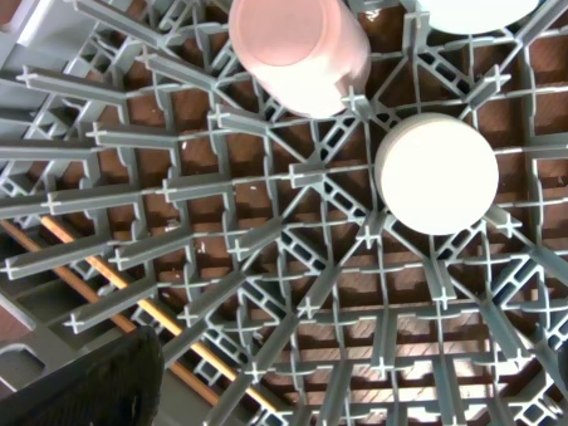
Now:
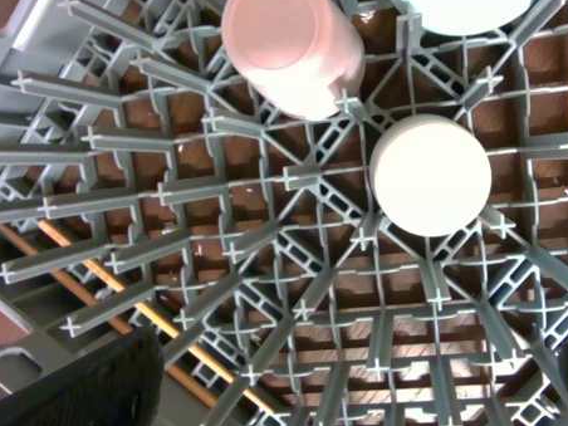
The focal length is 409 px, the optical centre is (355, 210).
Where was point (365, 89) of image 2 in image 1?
[370, 88]
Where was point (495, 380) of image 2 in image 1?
[498, 379]
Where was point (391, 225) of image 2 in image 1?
[396, 223]
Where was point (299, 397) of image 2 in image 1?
[302, 396]
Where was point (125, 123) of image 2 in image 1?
[128, 120]
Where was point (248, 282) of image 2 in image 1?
[251, 280]
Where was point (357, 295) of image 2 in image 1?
[360, 294]
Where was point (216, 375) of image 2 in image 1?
[218, 372]
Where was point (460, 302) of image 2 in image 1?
[463, 301]
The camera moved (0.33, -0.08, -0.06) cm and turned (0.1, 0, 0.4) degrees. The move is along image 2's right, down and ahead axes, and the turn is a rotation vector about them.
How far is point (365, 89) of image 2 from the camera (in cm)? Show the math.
Same point in image 1: (370, 88)
Lens distortion: small
Without the rotation = (370, 88) rotated by (-0.1, 0, -0.4) degrees = (369, 89)
Disparity in x = 369 - 365 = 4 px, too small to triangulate
Estimated depth: about 29.6 cm
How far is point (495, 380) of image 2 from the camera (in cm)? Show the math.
Same point in image 1: (498, 379)
Lens distortion: small
Without the rotation = (498, 379) rotated by (-0.1, 0, -0.4) degrees = (499, 379)
Disparity in x = 499 - 495 = 4 px, too small to triangulate
Estimated depth: about 31.6 cm
